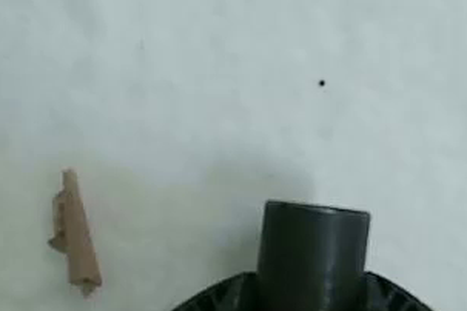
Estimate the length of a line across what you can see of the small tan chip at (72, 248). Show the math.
Real size ≈ 1.9 cm
Edge pixels: (58, 192), (84, 294)
Size in the image = √((84 − 58)² + (294 − 192)²) = 105 px
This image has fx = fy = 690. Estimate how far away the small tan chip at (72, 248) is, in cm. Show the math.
Distance from the camera = focal length × real size / size in the image = 690 × 1.9 / 105 = 12.5 cm
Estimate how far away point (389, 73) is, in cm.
12.8
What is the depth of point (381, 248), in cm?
13.2
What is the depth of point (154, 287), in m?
0.13
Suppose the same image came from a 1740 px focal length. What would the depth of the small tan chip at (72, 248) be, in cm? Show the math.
Distance from the camera = focal length × real size / size in the image = 1740 × 1.9 / 105 = 31.5 cm
